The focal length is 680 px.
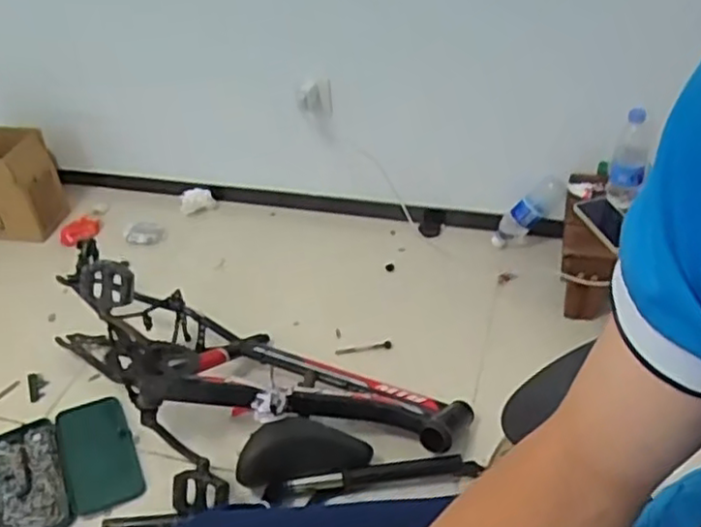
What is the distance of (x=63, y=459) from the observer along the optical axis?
4.061 feet

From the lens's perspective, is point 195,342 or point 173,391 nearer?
point 173,391

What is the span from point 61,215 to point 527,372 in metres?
1.243

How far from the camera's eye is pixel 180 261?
1.623 metres

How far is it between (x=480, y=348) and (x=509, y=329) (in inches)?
2.94

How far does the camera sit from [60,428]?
130.2 cm

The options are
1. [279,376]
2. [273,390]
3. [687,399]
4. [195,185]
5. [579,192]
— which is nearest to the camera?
[687,399]

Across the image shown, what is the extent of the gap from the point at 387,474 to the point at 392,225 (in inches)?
28.02

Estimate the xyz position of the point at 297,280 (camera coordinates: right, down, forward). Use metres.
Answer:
(-0.120, 0.039, 1.556)

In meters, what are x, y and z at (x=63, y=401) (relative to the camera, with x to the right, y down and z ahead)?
(-0.569, 0.273, 1.350)

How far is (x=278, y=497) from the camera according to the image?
115.1cm

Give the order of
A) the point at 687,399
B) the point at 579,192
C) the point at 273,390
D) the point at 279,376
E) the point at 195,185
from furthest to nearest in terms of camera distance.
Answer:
the point at 195,185 → the point at 579,192 → the point at 279,376 → the point at 273,390 → the point at 687,399

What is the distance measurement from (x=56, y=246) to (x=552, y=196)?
4.173ft

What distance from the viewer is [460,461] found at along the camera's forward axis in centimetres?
115.1

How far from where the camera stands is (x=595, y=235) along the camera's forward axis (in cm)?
133.8

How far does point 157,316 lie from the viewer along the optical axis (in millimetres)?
1372

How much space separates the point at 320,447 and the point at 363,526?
60.8 centimetres

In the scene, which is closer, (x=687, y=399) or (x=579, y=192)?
(x=687, y=399)

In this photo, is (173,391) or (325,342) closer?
(173,391)

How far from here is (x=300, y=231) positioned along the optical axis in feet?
5.443

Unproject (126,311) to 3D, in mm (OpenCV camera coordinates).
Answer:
(-415, 89, 1261)

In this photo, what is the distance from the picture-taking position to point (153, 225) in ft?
5.779

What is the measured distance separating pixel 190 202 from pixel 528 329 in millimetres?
920
